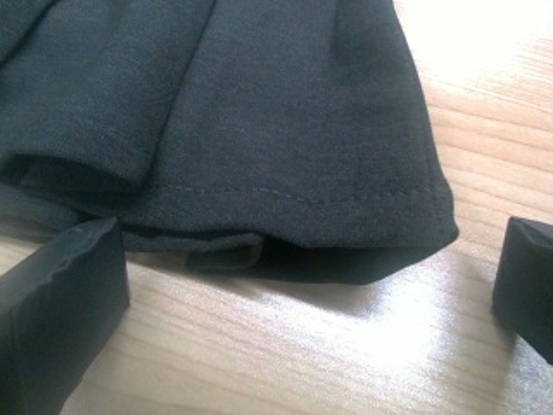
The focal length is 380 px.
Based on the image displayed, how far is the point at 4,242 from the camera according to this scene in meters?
0.093

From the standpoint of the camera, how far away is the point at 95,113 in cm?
8.5

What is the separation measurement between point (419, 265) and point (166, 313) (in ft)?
0.226

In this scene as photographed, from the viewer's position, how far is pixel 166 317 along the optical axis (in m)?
0.097

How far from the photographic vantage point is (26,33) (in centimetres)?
11.5

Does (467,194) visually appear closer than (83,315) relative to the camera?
No

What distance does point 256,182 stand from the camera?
90mm

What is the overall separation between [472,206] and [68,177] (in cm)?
10.9

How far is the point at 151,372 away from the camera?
0.302 ft

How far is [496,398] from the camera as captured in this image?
8.8cm

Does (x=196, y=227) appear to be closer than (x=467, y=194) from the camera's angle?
Yes

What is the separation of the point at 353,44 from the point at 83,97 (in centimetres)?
7.1

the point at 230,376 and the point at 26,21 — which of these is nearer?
the point at 230,376

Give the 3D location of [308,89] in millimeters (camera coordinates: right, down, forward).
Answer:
(9, -32, 102)

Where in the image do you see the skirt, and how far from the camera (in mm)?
(256,130), 97 mm

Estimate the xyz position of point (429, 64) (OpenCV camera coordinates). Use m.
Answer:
(0.055, -0.051, 0.134)

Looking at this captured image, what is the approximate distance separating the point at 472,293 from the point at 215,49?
99 mm

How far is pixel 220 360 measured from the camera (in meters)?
0.093
